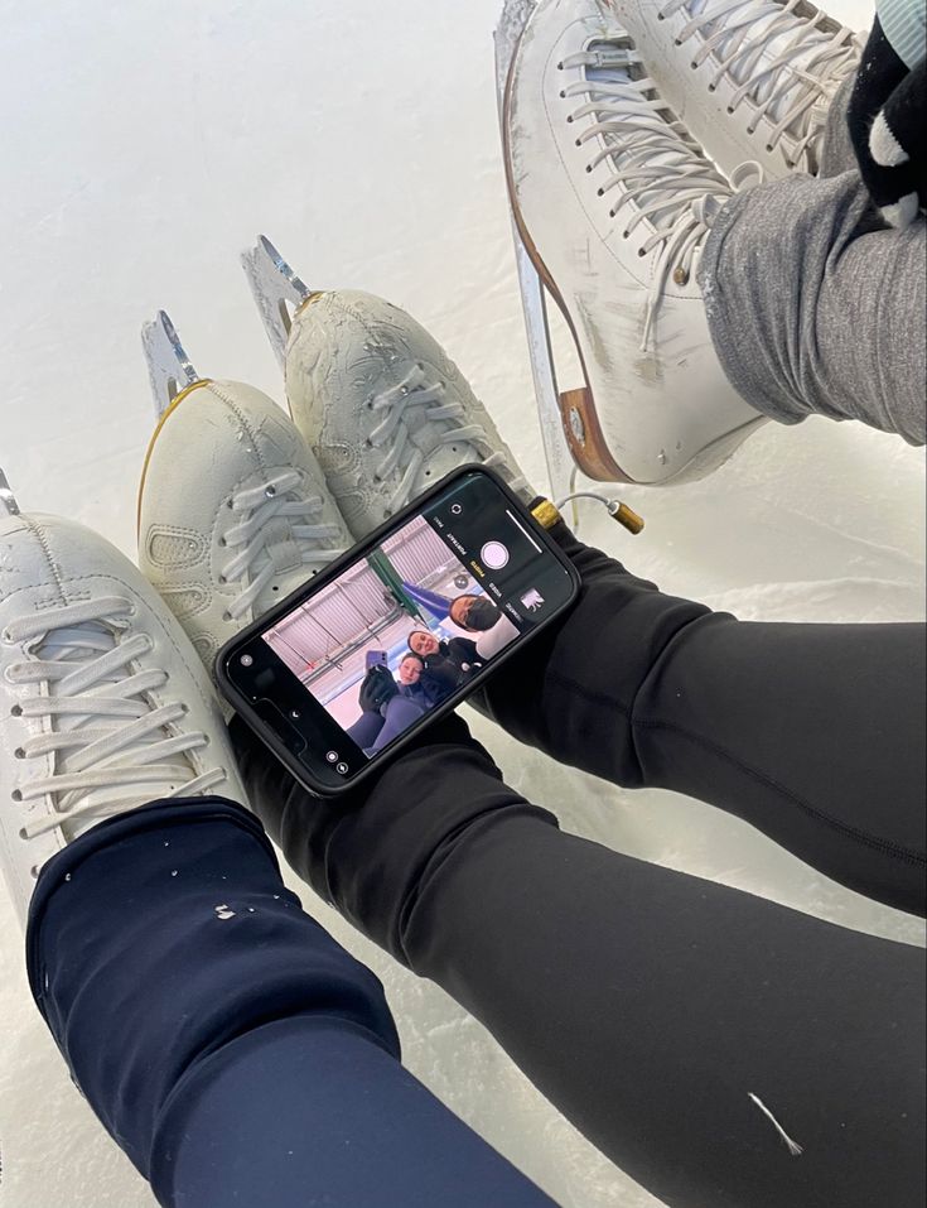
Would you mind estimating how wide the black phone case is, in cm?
8.0 cm
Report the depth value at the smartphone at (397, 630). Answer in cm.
67.2 cm
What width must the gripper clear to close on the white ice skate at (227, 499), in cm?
8.7 cm
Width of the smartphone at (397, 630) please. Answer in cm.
8.1 cm
